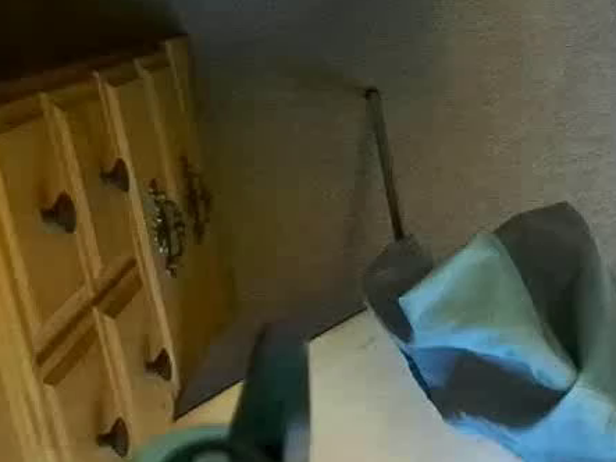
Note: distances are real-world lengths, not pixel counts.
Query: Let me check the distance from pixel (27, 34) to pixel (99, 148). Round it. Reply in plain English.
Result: A straight line from pixel (27, 34) to pixel (99, 148) would be 2 feet long.
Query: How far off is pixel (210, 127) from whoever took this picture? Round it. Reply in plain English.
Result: The camera sees pixel (210, 127) at a depth of 5 feet.
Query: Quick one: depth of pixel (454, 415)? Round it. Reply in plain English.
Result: The depth at pixel (454, 415) is 3 feet.
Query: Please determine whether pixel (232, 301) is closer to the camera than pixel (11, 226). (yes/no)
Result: No.
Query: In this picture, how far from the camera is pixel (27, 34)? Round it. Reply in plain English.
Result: Pixel (27, 34) lies at roughly 5 feet from the camera.
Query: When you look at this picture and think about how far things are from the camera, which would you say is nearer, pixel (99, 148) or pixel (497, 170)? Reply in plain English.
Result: Between pixel (99, 148) and pixel (497, 170), the one more in the foreground is pixel (99, 148).
